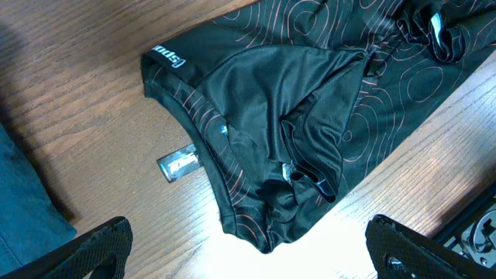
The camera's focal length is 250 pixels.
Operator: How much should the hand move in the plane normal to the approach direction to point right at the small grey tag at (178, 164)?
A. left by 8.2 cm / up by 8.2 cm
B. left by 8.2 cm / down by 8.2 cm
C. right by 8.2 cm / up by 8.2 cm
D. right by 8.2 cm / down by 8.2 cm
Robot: B
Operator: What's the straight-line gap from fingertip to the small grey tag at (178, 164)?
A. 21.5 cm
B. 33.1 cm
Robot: A
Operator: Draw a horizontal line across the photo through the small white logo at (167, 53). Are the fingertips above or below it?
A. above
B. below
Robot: B
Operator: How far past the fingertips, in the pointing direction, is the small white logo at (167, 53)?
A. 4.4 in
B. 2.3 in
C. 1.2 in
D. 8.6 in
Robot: D
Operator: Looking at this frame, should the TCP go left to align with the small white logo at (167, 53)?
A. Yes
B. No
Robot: A
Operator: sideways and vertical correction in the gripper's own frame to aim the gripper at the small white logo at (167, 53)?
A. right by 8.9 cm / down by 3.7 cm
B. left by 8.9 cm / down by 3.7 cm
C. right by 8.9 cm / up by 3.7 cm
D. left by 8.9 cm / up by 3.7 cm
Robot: D
